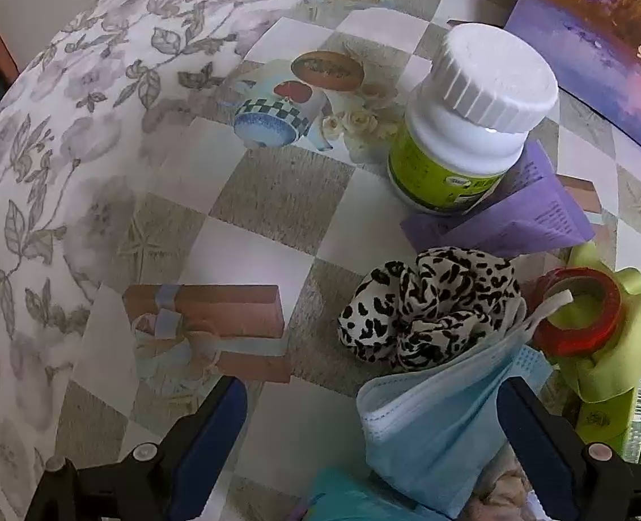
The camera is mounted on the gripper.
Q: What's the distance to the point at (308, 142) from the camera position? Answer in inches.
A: approximately 8.2 in
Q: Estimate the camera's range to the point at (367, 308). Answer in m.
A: approximately 0.149 m
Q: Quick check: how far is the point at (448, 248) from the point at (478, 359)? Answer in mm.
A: approximately 54 mm
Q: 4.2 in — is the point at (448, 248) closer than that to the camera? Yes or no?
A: no
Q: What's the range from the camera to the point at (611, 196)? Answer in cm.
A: approximately 20.3 cm
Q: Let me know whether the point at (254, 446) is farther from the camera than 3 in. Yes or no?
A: yes
